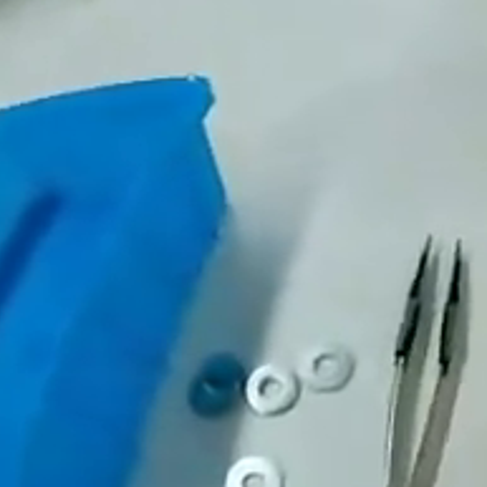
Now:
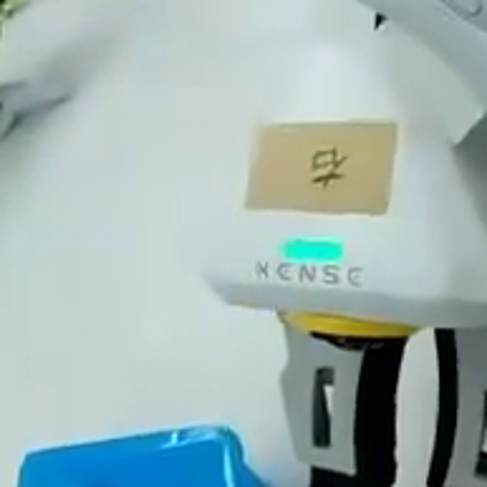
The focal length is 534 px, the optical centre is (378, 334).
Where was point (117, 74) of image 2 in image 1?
out of view
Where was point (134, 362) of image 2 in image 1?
hidden
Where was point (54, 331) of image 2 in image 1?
[86, 72]
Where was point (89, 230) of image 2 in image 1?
[161, 5]
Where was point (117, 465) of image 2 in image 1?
[75, 131]
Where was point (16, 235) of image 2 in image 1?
[89, 10]
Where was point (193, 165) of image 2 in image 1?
out of view
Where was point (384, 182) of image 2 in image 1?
out of view
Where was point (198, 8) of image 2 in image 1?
out of view
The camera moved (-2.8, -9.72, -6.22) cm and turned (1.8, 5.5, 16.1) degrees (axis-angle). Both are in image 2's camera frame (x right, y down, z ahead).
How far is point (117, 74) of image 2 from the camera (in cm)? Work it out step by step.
Match in image 1: out of view, so can't triangulate
Estimated depth: about 51.7 cm
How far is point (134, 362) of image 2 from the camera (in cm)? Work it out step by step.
Match in image 1: hidden, so can't triangulate
Estimated depth: about 30.1 cm
